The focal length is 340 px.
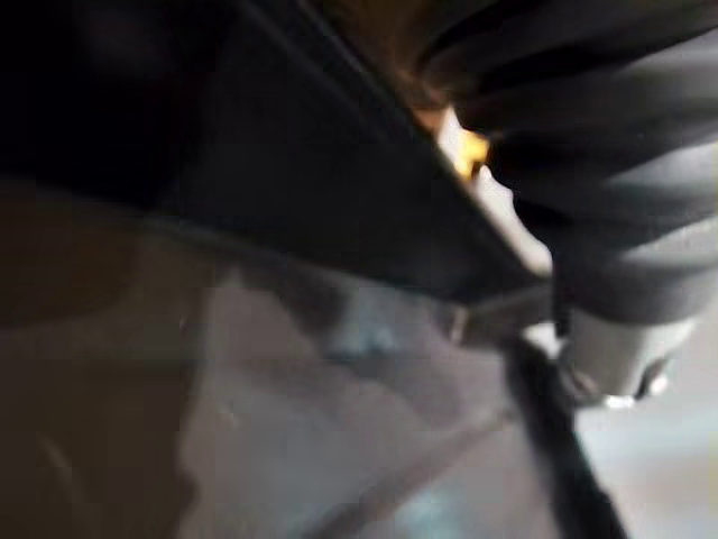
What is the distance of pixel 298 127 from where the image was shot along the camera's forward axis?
0.16 meters

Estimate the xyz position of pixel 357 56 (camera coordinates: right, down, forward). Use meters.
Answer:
(-0.004, -0.057, 0.087)

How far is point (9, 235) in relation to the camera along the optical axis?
10.3 cm

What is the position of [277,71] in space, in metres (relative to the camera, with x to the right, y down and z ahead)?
(-0.037, -0.083, 0.136)

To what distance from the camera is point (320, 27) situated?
0.08 metres

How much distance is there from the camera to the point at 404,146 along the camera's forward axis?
0.485ft

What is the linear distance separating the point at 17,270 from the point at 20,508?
2.77 inches

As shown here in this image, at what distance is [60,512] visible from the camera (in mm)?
105

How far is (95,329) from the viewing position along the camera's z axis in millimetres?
133

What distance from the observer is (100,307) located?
137 mm

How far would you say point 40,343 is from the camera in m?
0.12

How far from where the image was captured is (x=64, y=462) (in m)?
0.11

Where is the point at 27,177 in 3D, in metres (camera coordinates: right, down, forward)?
(-0.122, -0.036, 0.119)
